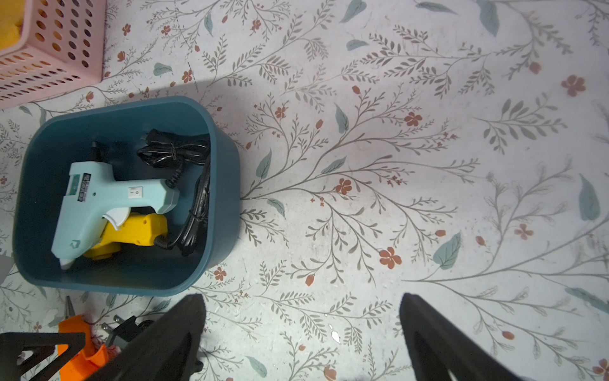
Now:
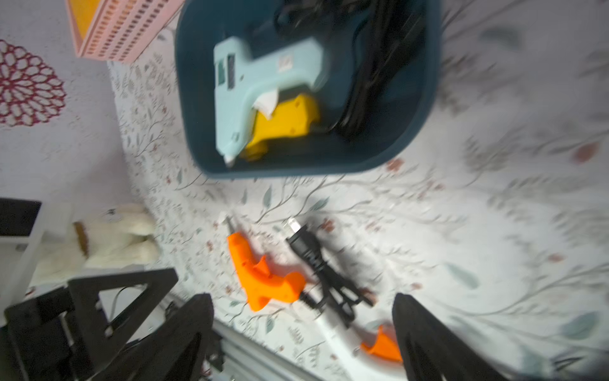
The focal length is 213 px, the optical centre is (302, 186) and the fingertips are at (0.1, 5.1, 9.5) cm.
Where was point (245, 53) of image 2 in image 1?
[104, 174]
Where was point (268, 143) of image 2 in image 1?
[120, 245]
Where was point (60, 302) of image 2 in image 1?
out of view
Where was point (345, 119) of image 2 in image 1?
[183, 238]
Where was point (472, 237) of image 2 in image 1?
[263, 336]
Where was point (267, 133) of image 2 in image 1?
[116, 239]
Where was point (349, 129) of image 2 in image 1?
[185, 246]
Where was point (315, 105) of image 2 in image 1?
[162, 223]
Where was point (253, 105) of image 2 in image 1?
[102, 216]
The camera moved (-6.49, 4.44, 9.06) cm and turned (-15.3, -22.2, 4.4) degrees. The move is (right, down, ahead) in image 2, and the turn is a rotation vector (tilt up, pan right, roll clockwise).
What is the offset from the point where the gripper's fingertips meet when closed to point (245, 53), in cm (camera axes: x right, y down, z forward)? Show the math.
In image 1: (104, 174)
Lens distortion: small, but non-square pixels can throw off triangulation
Depth by eye ≈ 19.5 cm
Right of the camera ≈ -5.1 cm
Down from the camera ≈ -11.3 cm
From the fingertips = (right, down, depth) - fingertips = (-5.1, -11.3, 19.5) - (0.1, 5.1, 9.5) = (-5.2, -16.4, 10.0) cm
Would the fingertips close on that exact spot? no
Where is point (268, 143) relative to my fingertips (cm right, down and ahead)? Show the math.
In image 1: (120, 245)
Lens distortion: small, but non-square pixels can throw off triangulation
Depth by eye ≈ 25.2 cm
Right of the camera ≈ -3.9 cm
Down from the camera ≈ -4.7 cm
From the fingertips = (right, down, depth) - fingertips = (-3.9, -4.7, 25.2) - (0.1, 5.1, 9.5) = (-4.0, -9.8, 15.7) cm
Would the fingertips close on that exact spot? no
